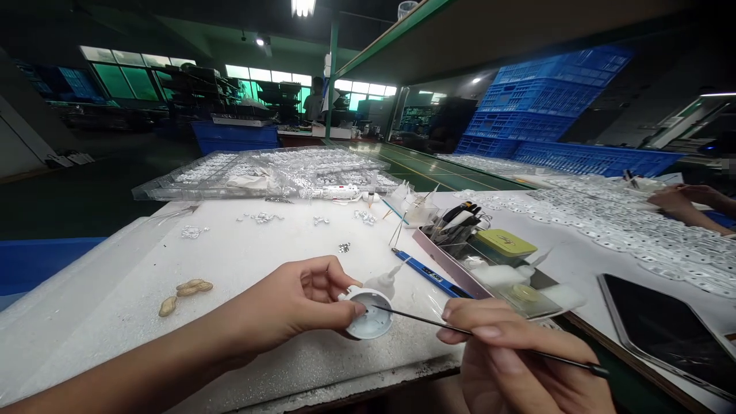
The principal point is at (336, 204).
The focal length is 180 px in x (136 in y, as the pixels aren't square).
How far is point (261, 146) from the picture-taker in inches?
67.98

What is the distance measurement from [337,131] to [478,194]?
5.365 ft

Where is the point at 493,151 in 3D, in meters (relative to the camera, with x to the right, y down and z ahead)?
(1.221, -0.544, 1.402)

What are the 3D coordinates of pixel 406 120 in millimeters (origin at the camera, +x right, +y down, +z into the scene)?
(2513, -3958, 6460)

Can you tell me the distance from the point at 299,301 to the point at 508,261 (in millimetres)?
305

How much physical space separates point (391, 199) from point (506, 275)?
0.28 meters

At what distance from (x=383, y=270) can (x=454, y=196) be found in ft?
1.41

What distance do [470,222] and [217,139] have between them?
1.93 meters

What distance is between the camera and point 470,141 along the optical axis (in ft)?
5.09

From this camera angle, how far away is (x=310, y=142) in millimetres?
1770

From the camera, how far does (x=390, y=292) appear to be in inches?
7.67

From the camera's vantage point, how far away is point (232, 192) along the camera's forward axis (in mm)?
426

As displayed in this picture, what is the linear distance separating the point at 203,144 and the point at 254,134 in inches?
17.69

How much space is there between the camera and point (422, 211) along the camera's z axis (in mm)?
386

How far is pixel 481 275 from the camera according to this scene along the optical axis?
0.759ft

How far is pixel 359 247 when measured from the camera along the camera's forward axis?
0.30 meters

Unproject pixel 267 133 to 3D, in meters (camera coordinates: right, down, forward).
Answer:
(-0.621, -0.849, 1.624)

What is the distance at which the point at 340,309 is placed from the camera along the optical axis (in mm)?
125
